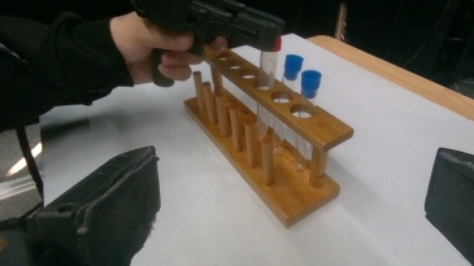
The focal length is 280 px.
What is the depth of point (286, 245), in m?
0.25
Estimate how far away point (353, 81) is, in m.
0.47
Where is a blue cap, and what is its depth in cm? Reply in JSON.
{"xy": [311, 74], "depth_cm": 23.2}
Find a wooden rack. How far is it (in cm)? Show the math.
Position in the image: (295, 191)
Endpoints: (239, 171), (292, 91)
Span in pixels = √((292 − 239)² + (171 − 91)²) = 96 px
Actual span ≈ 10.1 cm
Distance = focal length × actual span ÷ span in pixels = 280 × 10.1 ÷ 96 = 29.5 cm
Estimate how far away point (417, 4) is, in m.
1.28
